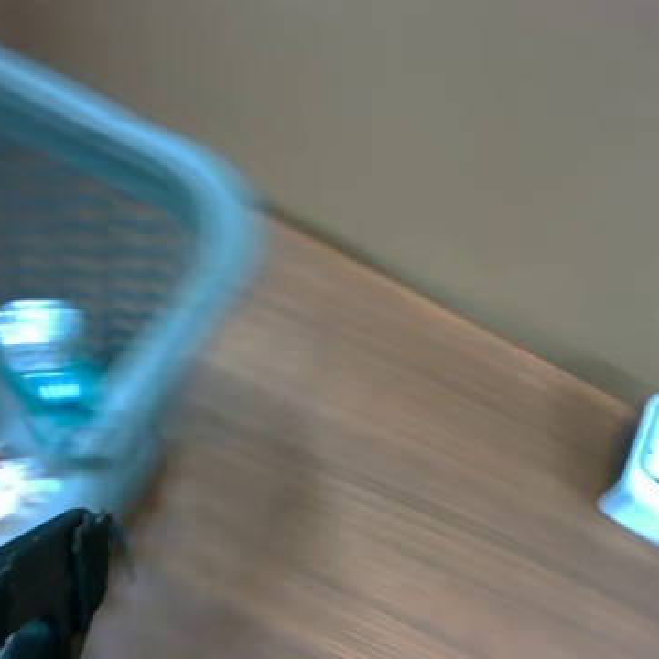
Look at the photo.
- side shift to align with the grey basket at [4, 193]: 251 mm left
- the grey basket forward separation from fingertips along the gripper's axis: 301 mm
